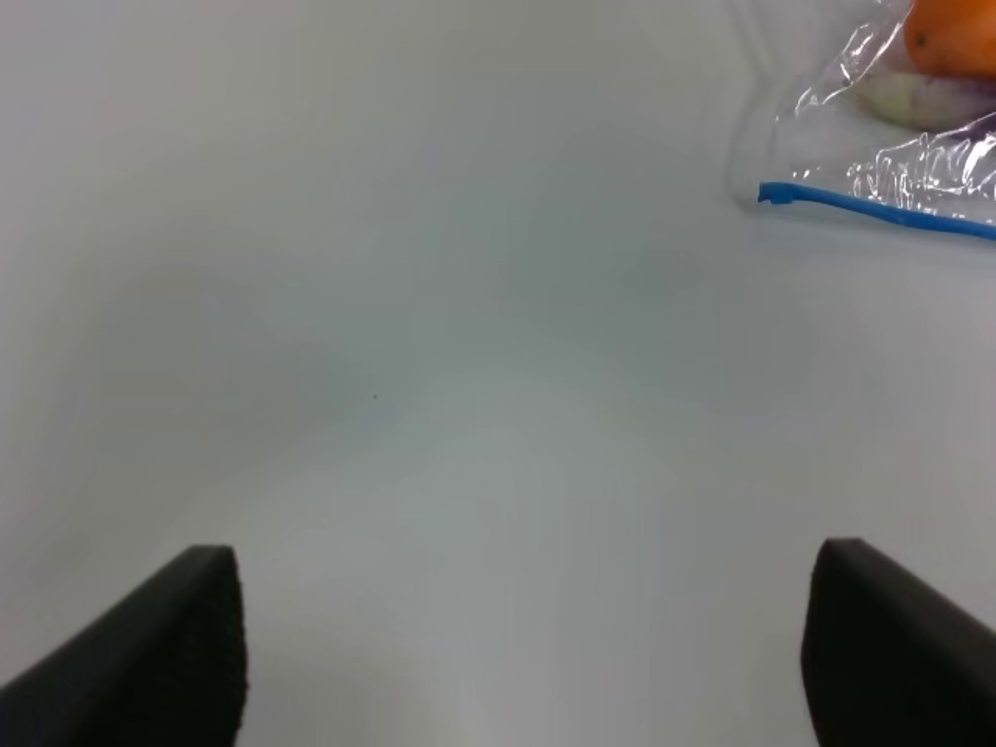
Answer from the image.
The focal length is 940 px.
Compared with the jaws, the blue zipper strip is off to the right.
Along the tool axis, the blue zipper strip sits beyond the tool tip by 392 millimetres.
